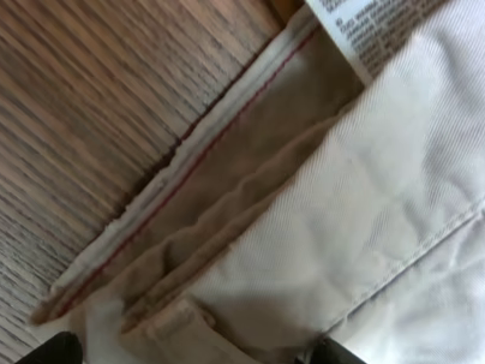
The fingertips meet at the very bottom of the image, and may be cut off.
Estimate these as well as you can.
Query: In the wrist view, how should the gripper be shifted to sit in line with the cloth at (396, 246)?
Result: right 4.6 centimeters, up 2.8 centimeters
Query: How much further along its pointing direction must the tool tip go to reach the level of the cloth at (396, 246)?
Result: ~0.6 centimeters
